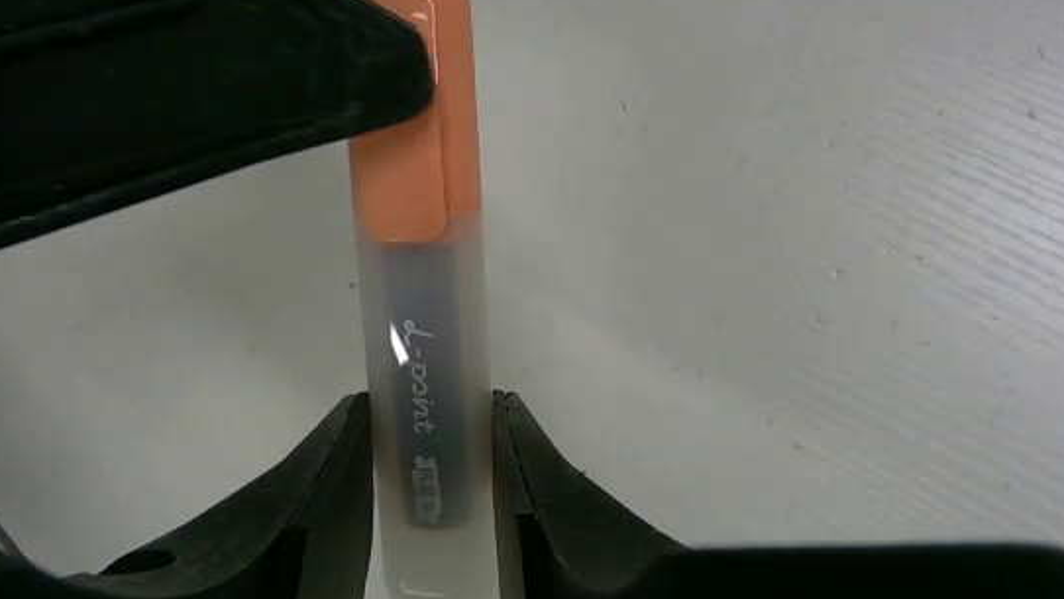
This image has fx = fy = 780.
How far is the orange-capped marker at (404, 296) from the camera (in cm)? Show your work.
Physical span ≈ 2.2 cm
Edges: (361, 298), (483, 293)
Apparent span = √((483 - 361)² + (298 - 293)²) = 122 px
Depth = focal length · physical span / apparent span = 780 · 2.2 / 122 = 14.1 cm
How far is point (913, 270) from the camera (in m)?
0.22
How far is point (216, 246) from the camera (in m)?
0.34
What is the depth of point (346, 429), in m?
0.12
